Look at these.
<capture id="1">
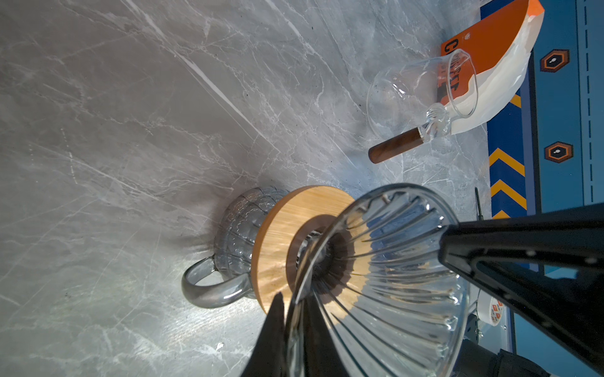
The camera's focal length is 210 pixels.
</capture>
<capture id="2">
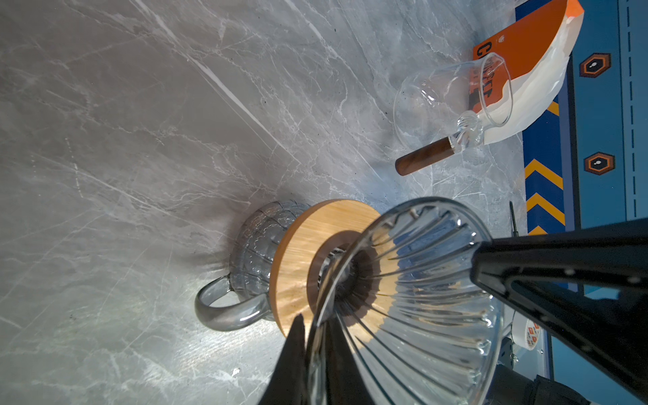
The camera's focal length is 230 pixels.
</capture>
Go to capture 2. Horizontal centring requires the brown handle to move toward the left.
